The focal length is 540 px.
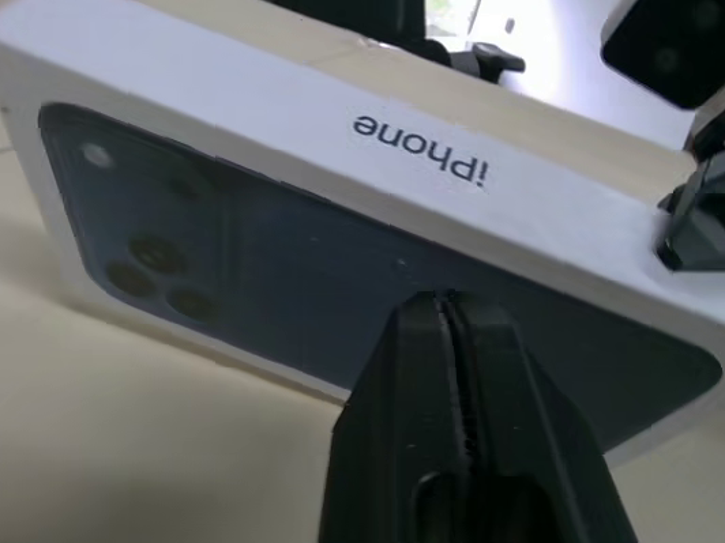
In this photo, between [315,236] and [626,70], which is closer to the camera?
[315,236]

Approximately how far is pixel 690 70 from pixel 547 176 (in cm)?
9.1

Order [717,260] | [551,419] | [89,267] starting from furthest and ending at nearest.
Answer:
[89,267], [717,260], [551,419]

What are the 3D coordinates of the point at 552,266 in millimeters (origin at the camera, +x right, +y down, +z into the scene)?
(38, -1, 104)

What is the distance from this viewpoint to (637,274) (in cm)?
10.2

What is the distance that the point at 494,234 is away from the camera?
103 mm

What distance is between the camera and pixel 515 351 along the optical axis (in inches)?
2.75

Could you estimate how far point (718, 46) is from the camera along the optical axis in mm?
155

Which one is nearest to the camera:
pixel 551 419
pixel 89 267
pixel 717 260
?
pixel 551 419

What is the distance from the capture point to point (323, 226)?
115mm

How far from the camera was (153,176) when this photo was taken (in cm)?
11.9

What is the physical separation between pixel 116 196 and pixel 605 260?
0.109 meters

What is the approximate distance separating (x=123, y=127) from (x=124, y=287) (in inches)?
2.48

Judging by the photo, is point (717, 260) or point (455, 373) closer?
point (455, 373)

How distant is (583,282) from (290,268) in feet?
0.213

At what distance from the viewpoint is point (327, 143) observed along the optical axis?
0.106 m

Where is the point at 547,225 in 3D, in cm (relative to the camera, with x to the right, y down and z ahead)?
(3.7, -0.9, 10.5)

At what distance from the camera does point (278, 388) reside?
18.5 centimetres

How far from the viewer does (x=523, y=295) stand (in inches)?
4.37

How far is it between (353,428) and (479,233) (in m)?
0.052

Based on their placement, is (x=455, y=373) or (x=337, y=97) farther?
(x=337, y=97)

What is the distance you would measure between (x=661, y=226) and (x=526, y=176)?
0.101 feet

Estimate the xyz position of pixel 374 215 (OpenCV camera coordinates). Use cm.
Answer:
(0.3, -1.1, 10.9)
